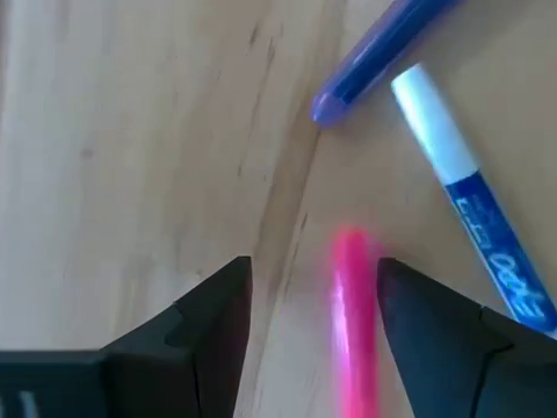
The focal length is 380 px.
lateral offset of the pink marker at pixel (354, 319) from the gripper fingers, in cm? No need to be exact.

Right 1 centimeter.

